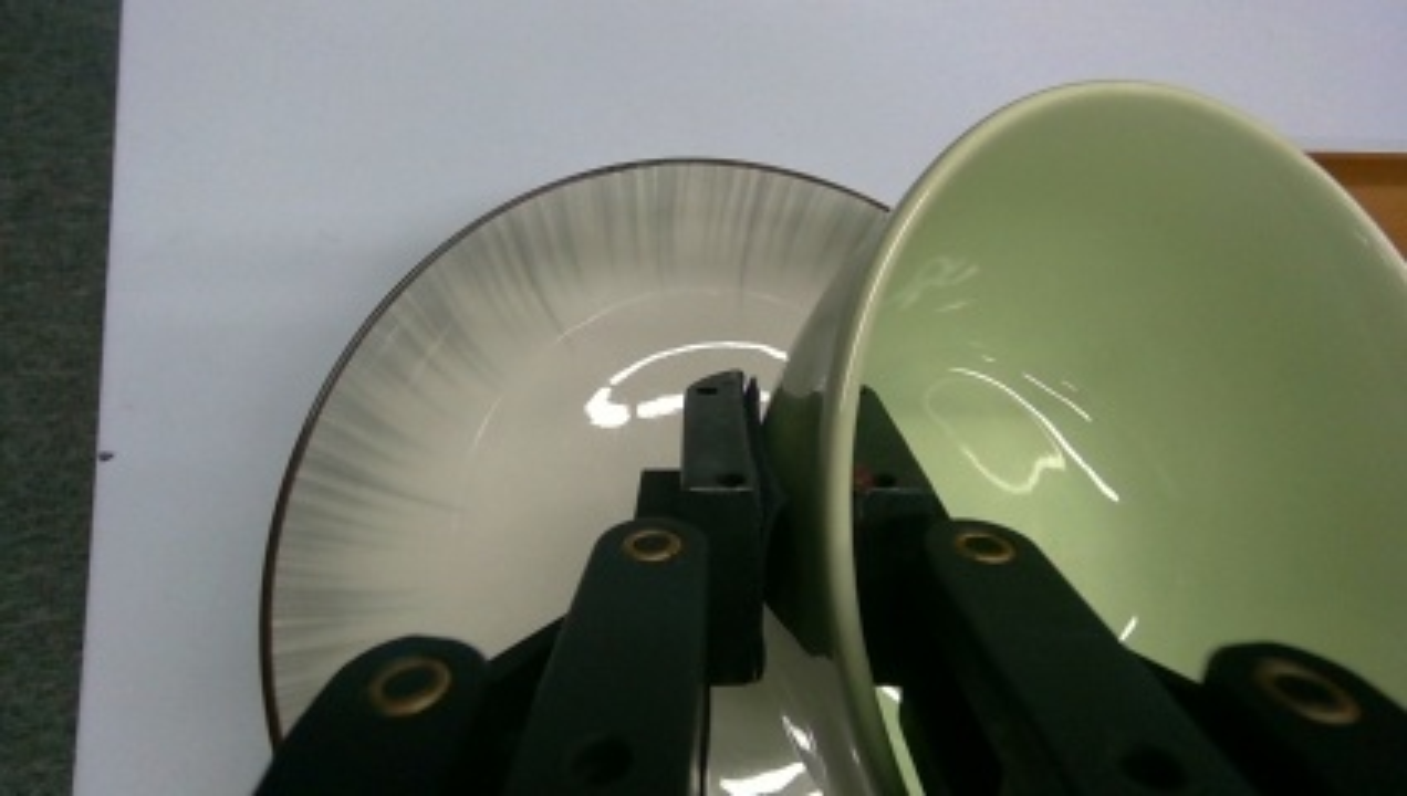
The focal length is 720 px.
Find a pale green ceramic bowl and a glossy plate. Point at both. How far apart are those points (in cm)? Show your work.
Pale green ceramic bowl: at (1116, 323), depth ≈ 16.3 cm
Glossy plate: at (632, 283), depth ≈ 17.1 cm
Gap in the image plane ≈ 11.1 cm
Depth gap = 17.1 - 16.3 = 0.8 cm
Total distance = sqrt(gap in the image plane^2 + depth gap^2) = sqrt(11.1^2 + 0.8^2) = 11.1 cm
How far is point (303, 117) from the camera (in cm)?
17.3
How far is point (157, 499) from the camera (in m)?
0.14
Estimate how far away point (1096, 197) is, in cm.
13.3
